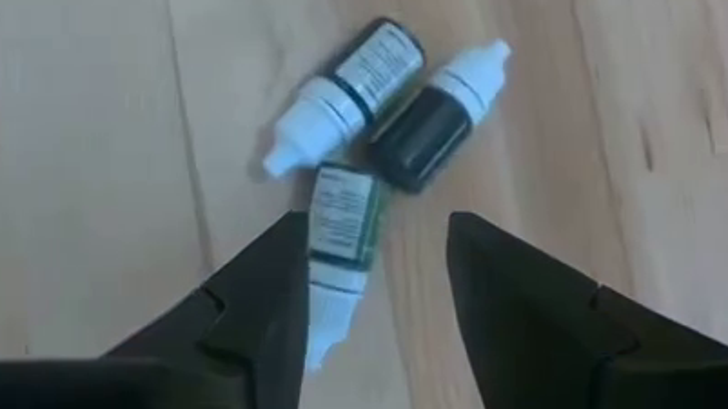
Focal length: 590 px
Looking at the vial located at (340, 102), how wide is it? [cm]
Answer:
1.7 cm.
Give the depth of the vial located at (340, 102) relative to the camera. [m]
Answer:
0.141 m.
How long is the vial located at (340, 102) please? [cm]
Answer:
4.8 cm.
